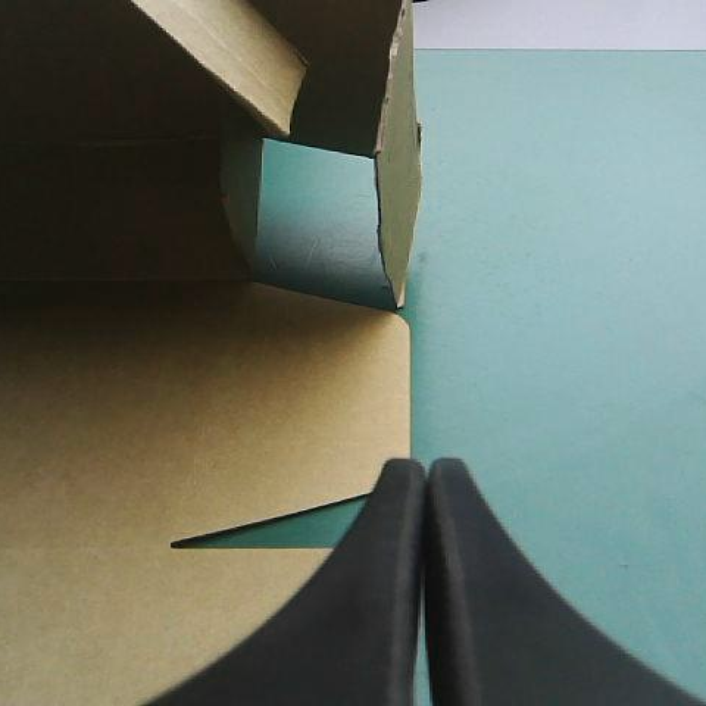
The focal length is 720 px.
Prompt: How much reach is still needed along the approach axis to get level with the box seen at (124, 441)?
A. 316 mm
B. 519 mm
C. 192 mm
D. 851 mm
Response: C

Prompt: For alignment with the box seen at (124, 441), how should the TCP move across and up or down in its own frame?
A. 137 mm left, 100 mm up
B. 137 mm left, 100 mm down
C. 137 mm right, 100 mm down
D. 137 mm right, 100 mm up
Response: B

